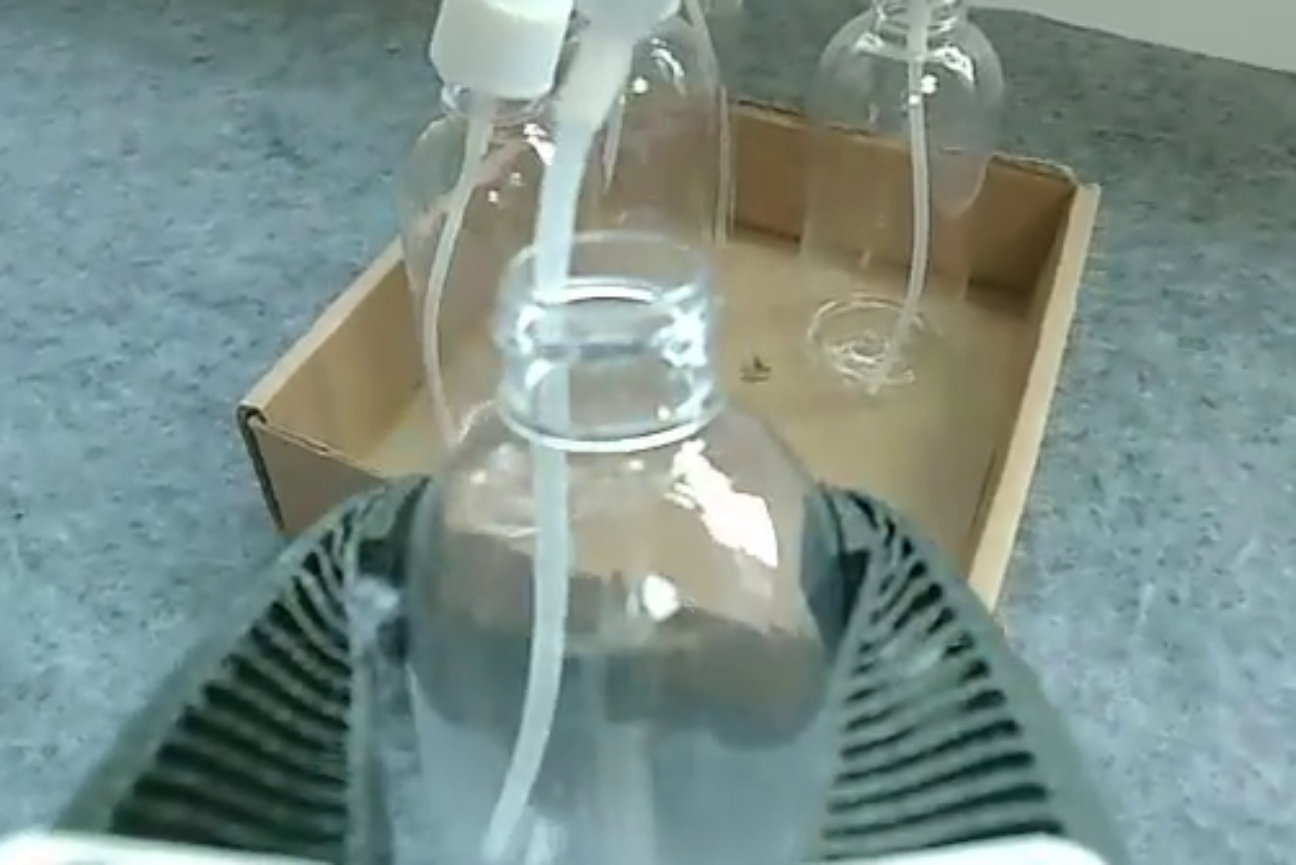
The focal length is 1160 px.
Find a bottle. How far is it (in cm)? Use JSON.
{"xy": [693, 628], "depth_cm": 10.3}
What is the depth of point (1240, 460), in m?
0.279
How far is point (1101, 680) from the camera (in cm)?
23.5
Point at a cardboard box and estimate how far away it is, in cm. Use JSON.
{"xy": [938, 468], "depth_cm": 27.5}
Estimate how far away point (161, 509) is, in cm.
26.9
